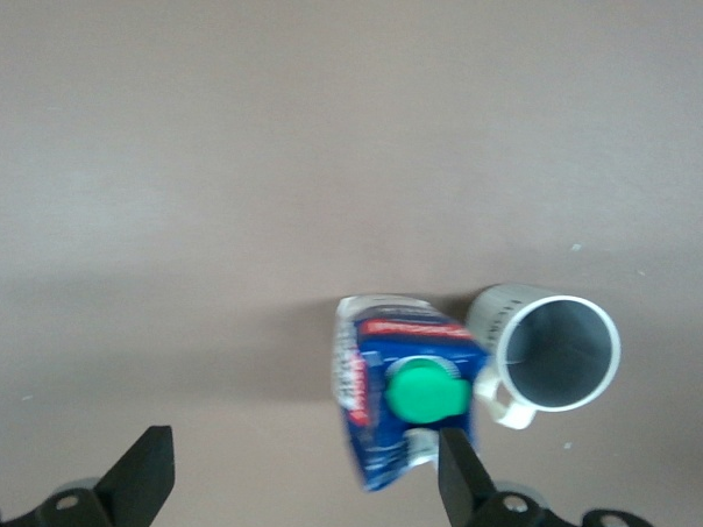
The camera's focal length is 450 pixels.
To line the gripper up with the milk at [406, 401], it should move 4.5 cm right and 0.1 cm up.
The lateral offset of the cup at [553, 355] from the gripper fingertips is 19.5 cm right.
Depth-wise, along the approach, the milk at [406, 401] lies in front of the fingers by 5.2 cm.
Only counting the approach direction, the cup at [553, 355] is forward of the fingertip plane by 21.5 cm.
